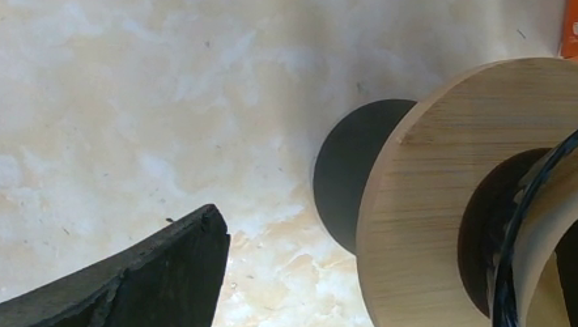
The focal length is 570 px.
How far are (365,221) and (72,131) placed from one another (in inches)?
6.89

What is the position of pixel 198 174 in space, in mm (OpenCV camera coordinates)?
(-44, 5, 298)

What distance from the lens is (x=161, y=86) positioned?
0.952 ft

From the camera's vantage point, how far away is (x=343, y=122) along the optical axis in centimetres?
30.1

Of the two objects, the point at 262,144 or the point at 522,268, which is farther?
the point at 262,144

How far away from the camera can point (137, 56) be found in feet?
0.941

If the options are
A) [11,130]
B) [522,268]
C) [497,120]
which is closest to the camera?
[522,268]

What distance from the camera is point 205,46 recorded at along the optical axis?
0.291m

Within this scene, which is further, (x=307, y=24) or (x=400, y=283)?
(x=307, y=24)

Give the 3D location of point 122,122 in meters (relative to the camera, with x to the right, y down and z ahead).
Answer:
(-0.078, -0.020, 0.289)

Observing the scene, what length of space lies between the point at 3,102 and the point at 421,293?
212mm

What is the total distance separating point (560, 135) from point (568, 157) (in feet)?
0.206

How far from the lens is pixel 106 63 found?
0.934 ft

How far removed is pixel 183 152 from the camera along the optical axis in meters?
0.295

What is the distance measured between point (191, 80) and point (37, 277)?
0.386ft

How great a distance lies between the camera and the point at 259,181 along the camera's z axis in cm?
30.4

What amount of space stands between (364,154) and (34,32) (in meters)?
0.161

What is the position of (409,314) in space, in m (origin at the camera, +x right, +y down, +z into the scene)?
(0.037, 0.046, 0.169)

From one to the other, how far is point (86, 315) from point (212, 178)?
0.692ft

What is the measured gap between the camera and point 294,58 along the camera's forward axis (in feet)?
0.981

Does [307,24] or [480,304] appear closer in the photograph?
[480,304]

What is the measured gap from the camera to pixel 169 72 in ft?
0.951

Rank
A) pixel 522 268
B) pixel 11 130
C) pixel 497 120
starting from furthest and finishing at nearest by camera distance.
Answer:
pixel 11 130
pixel 497 120
pixel 522 268
